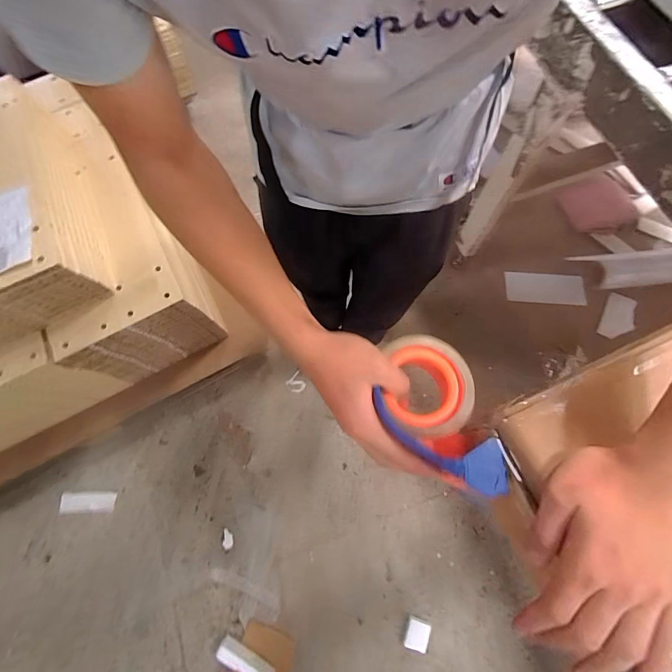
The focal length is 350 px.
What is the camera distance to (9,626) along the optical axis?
106.8 centimetres

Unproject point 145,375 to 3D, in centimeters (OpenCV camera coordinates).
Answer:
(-60.2, 12.6, 111.8)

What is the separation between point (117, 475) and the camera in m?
1.191

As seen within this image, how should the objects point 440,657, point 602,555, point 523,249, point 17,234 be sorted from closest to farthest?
1. point 602,555
2. point 17,234
3. point 440,657
4. point 523,249

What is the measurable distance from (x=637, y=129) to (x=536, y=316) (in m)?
0.862

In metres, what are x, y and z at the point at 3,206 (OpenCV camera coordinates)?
(-0.766, -0.299, 0.813)

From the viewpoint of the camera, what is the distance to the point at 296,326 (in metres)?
0.317

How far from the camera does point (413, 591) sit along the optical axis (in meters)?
1.067

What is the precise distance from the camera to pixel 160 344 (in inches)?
39.85

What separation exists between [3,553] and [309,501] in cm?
98.4

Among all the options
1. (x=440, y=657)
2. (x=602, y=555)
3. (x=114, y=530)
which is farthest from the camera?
(x=114, y=530)

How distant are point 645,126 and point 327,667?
1473 millimetres

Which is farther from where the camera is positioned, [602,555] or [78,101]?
[78,101]

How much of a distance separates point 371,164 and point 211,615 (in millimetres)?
1286

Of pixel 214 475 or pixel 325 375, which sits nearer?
pixel 325 375

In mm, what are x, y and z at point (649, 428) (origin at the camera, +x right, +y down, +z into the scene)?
(218, 64, 246)

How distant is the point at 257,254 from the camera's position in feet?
1.076

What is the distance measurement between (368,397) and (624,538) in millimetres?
198

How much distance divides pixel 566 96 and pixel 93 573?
180.9cm

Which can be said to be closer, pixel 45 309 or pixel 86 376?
pixel 45 309

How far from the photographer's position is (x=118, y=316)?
2.835 ft

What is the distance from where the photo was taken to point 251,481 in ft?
3.857

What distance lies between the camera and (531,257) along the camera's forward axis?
1448 mm
